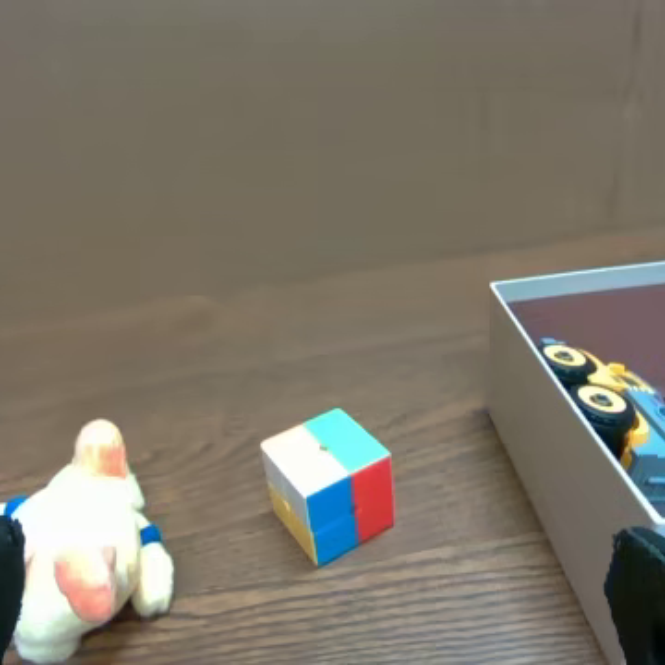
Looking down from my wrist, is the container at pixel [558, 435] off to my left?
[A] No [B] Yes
[A] No

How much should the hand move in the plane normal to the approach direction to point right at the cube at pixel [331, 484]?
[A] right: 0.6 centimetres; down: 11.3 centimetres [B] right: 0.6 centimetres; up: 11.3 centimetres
[A] right: 0.6 centimetres; down: 11.3 centimetres

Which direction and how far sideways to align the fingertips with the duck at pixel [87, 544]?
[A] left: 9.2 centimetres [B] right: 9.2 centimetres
[A] left: 9.2 centimetres

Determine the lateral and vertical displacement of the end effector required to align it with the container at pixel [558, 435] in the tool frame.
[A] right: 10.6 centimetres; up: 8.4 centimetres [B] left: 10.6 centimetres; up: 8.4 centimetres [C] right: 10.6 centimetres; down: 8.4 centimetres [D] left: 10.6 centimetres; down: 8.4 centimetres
[C] right: 10.6 centimetres; down: 8.4 centimetres

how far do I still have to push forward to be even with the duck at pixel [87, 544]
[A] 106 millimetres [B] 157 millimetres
[A] 106 millimetres

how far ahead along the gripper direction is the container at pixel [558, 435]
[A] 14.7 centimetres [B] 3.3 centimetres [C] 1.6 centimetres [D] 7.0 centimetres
[A] 14.7 centimetres

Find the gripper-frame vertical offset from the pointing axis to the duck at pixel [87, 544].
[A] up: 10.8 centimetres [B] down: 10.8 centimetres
[B] down: 10.8 centimetres

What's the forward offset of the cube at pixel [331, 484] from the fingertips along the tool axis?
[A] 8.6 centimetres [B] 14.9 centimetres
[B] 14.9 centimetres

